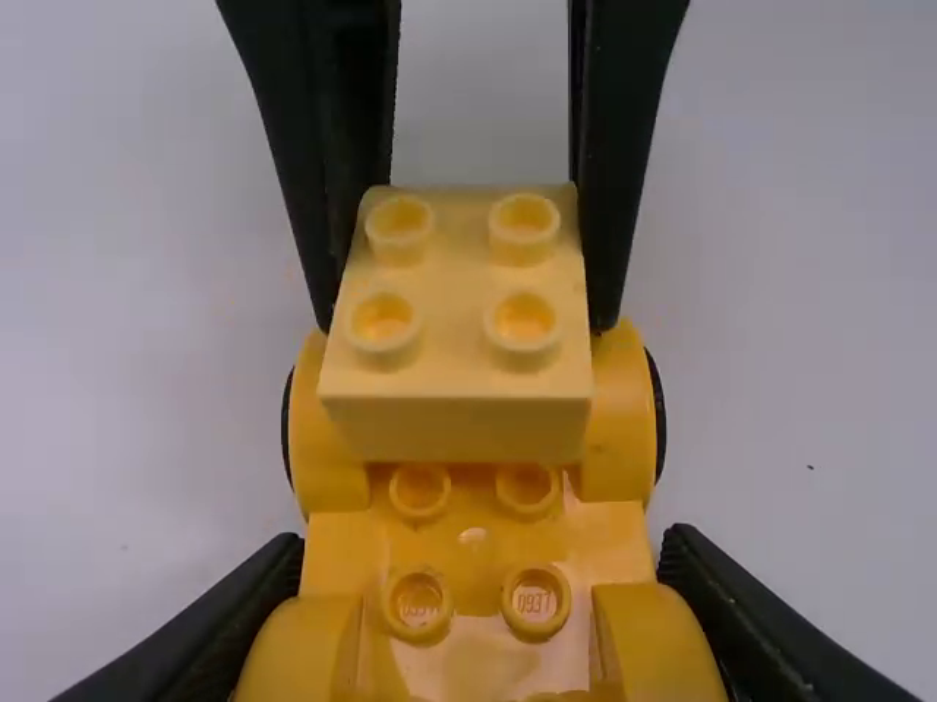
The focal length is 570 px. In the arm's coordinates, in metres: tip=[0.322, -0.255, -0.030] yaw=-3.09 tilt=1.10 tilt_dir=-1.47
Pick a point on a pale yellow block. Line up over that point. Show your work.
Pale yellow block: pixel (458, 426)
Spot straight below the gripper: (484, 563)
Offset right in the picture ≈ 0.000 m
Offset up in the picture ≈ 0.007 m
Picture right, in the arm's axes = (cos(yaw), sin(yaw)) = (cos(-3.09), sin(-3.09)) = (-0.999, -0.052)
Picture up, in the arm's axes = (-sin(yaw), cos(yaw)) = (0.052, -0.999)
Move = offset right × picture right + offset up × picture up = 0.000 × (-0.999, -0.052) + 0.007 × (0.052, -0.999) = (0.000, -0.007) m
Goal = tip + move = (0.322, -0.255) + (0.000, -0.007) = (0.322, -0.262) m
Distance to move = √(0.000² + (-0.007)²) = 0.007 m
Lined up already (within 0.02 m)? 0.007 < 0.02, so yes
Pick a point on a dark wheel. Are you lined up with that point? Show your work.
Dark wheel: pixel (659, 417)
Spot straight below the gripper: (484, 563)
Offset right in the picture ≈ 0.030 m
Offset up in the picture ≈ 0.018 m
Picture right, in the arm's axes = (cos(yaw), sin(yaw)) = (cos(-3.09), sin(-3.09)) = (-0.999, -0.052)
Picture up, in the arm's axes = (-sin(yaw), cos(yaw)) = (0.052, -0.999)
Move = offset right × picture right + offset up × picture up = 0.030 × (-0.999, -0.052) + 0.018 × (0.052, -0.999) = (-0.029, -0.020) m
Goal = tip + move = (0.322, -0.255) + (-0.029, -0.020) = (0.293, -0.275) m
Distance to move = √((-0.029)² + (-0.020)²) = 0.035 m
Lined up (within 0.02 m)? 0.035 ≥ 0.02, so no
